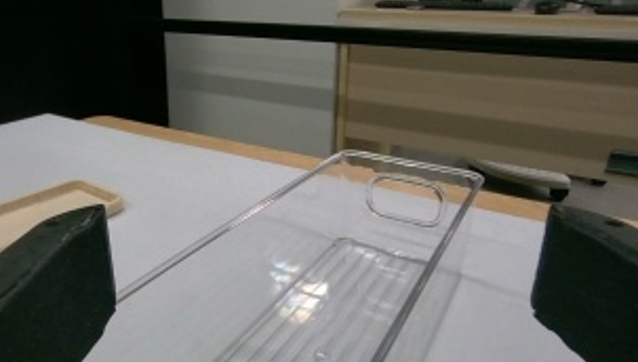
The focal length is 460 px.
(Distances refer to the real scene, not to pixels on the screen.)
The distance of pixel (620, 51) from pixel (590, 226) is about 103.1 cm.
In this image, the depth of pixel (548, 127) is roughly 134.1 cm.
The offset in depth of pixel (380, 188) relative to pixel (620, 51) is -62.3 cm.
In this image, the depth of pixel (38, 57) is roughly 141.4 cm.
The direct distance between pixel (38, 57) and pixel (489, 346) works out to 160.6 cm.
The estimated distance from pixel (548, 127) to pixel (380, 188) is 120.2 cm.
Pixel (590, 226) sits 8.7 cm from the camera.
